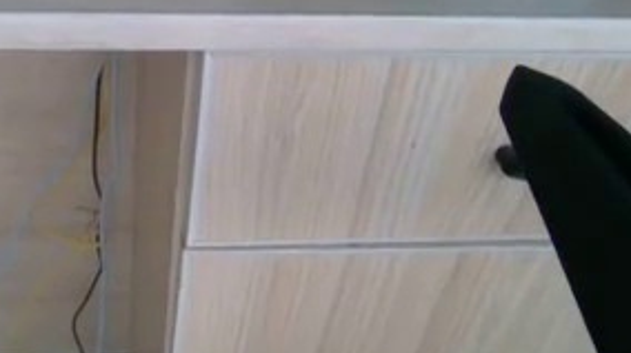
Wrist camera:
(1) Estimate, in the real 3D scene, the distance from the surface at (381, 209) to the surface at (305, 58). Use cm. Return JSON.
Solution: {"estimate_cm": 11.7}
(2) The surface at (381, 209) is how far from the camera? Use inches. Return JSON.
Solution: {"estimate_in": 16.5}
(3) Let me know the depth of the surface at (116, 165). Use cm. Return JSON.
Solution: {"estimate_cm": 91.3}
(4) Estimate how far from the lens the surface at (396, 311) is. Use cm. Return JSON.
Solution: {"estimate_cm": 48.6}
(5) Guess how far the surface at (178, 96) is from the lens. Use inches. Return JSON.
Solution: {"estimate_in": 14.7}
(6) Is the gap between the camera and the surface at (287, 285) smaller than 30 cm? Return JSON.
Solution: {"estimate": false}
